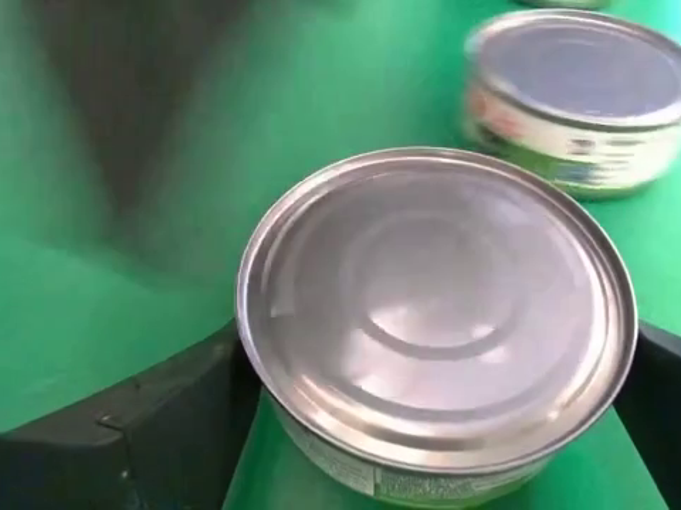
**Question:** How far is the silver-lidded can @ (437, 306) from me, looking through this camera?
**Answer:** The silver-lidded can @ (437, 306) sits about 9 centimeters away.

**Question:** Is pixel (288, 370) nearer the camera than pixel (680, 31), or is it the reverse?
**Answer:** Pixel (288, 370), it seems.

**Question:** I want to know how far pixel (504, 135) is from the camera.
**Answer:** I'd say 16 centimeters.

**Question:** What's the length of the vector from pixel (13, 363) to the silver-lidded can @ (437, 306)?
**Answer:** They're about 11 centimeters apart.

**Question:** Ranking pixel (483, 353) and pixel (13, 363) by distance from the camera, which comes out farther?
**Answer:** The more distant is pixel (13, 363).

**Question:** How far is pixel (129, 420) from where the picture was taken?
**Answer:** The camera is 6 centimeters from pixel (129, 420).

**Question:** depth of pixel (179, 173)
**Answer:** Estimated at 18 centimeters.

